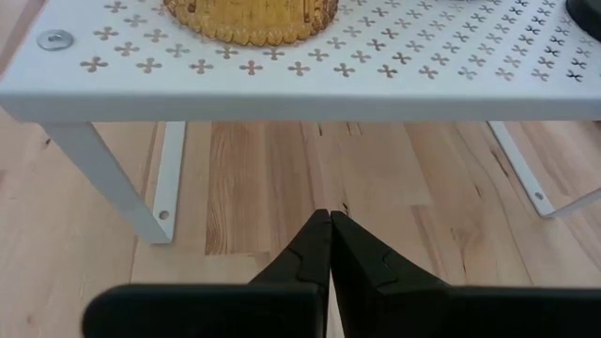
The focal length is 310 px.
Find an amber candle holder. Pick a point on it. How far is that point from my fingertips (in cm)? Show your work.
Where the fingertips would meet: pixel (330, 223), depth ≈ 10.9 cm
Amber candle holder: pixel (257, 23), depth ≈ 10.0 cm
Forward = object depth - fingertip depth = 10.0 - 10.9 = -0.9 cm
Right of the fingertips ≈ -2.5 cm
Down from the fingertips ≈ -6.7 cm
Total distance = sqrt(forward^2 + right^2 + down^2) = sqrt((-0.9)^2 + (-2.5)^2 + (-6.7)^2) = 7.2 cm
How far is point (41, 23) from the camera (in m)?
0.100
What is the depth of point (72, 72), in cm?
9.0
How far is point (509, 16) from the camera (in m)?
0.142
